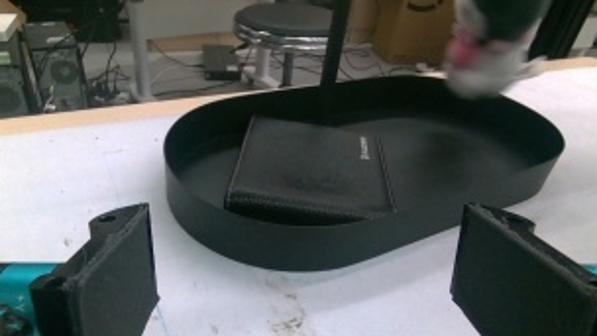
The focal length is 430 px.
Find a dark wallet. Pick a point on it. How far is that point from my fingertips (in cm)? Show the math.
Where the fingertips would meet: pixel (303, 254), depth ≈ 11.4 cm
Dark wallet: pixel (309, 181), depth ≈ 25.6 cm
Ahead = object depth - fingertip depth = 25.6 - 11.4 = 14.2 cm
Right of the fingertips ≈ 1.5 cm
Down from the fingertips ≈ -3.4 cm
Straight-line distance = √(ahead² + right² + down²) = √(14.2² + 1.5² + (-3.4)²) = 14.7 cm
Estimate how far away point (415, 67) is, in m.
2.429
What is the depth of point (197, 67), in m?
2.196
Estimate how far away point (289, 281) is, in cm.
21.5
